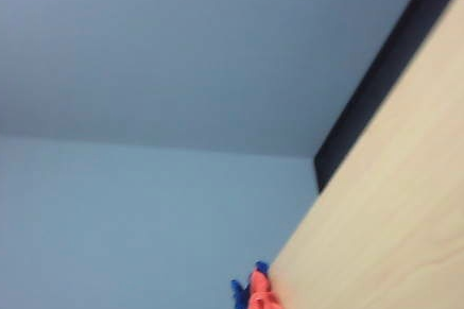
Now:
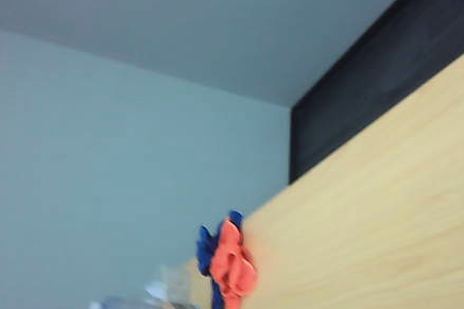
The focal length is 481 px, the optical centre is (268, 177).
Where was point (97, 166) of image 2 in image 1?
[143, 244]
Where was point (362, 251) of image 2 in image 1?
[352, 272]
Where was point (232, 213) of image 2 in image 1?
[257, 264]
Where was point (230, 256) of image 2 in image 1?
[259, 301]
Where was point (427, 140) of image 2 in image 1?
[379, 170]
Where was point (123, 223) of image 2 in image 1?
[174, 293]
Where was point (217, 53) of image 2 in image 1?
[234, 122]
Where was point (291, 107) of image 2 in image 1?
[313, 157]
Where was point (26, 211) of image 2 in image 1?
[86, 297]
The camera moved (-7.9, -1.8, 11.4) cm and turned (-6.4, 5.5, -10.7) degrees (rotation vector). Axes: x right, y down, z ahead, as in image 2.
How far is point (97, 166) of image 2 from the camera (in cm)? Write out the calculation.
Match in image 1: (143, 244)
Lens distortion: small
Corrected for the turn = (143, 244) rotated by (6.4, -5.5, 10.7) degrees = (88, 162)
Shift in x = 88 - 97 = -9 px, too small to triangulate
Depth by eye: about 197.6 cm
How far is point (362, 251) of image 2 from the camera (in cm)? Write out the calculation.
Match in image 1: (352, 272)
Lens distortion: small
Corrected for the turn = (352, 272) rotated by (6.4, -5.5, 10.7) degrees = (291, 226)
Shift in x = 291 - 362 = -71 px
Pixels from centre = 291 - 268 = 23 px
Depth = (focal length * move right - pixels from centre * move ahead) / shift = (481 * (-7.9) - 23 * 11.4) / (-71) = (-3799.9 - 262.2) / (-71) = -4062.1 / (-71) = 57.2 cm
